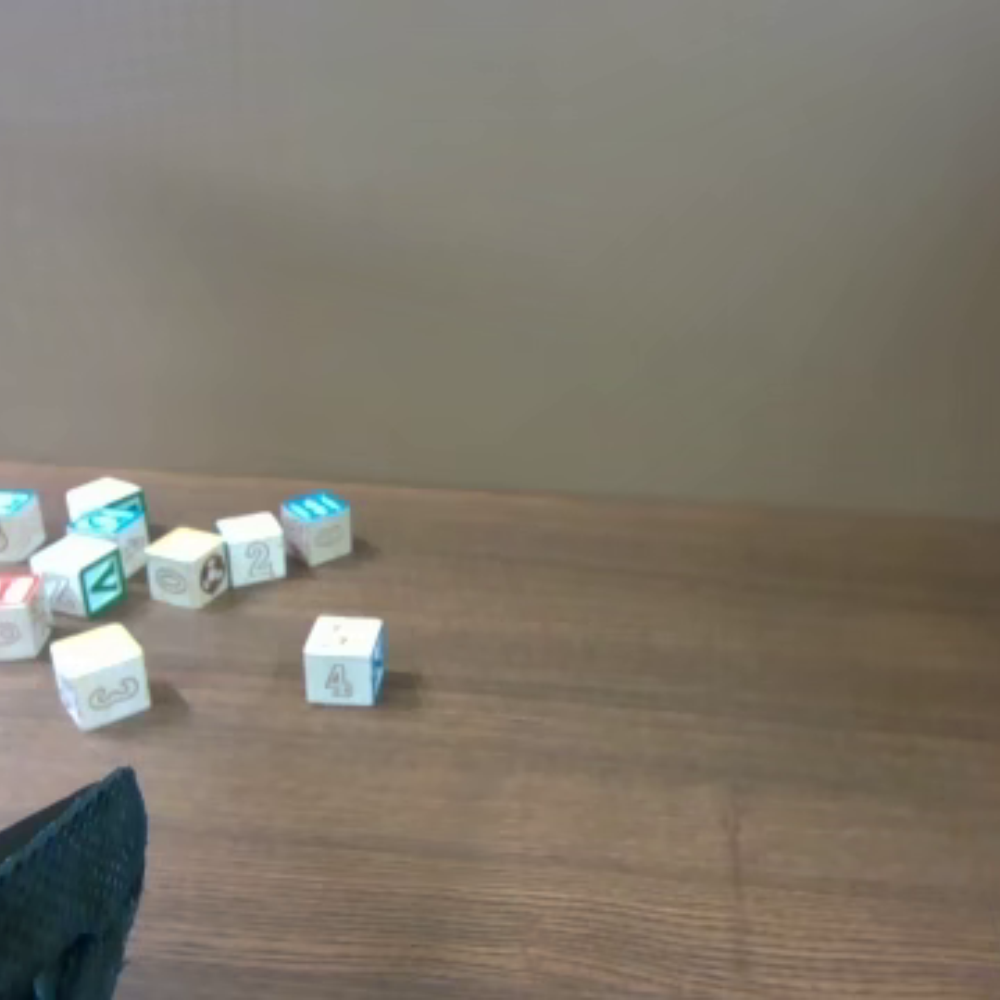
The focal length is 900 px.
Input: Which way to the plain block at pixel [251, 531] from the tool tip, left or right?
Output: Left
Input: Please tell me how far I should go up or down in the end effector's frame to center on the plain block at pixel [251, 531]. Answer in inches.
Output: Down by 6.0 in
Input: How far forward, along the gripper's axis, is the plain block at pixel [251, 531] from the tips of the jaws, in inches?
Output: 14.6 in
